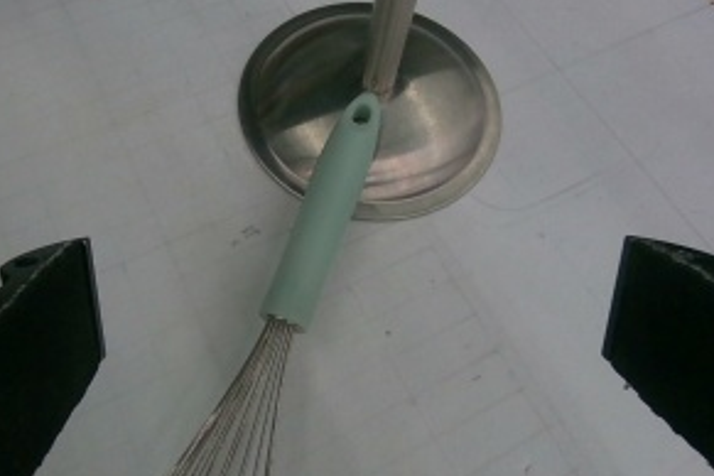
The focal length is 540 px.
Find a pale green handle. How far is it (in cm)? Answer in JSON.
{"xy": [342, 165], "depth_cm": 24.2}
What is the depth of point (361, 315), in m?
0.252
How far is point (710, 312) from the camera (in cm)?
7.3
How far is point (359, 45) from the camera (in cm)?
31.0
